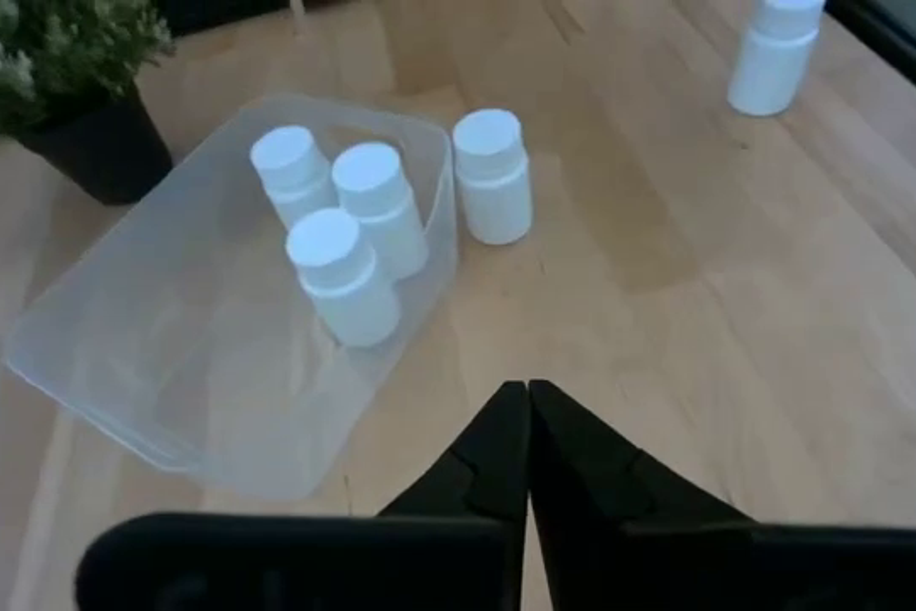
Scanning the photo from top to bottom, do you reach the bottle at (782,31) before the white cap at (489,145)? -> yes
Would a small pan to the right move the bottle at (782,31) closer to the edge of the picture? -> no
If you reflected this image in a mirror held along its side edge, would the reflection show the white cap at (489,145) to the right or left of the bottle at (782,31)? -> right
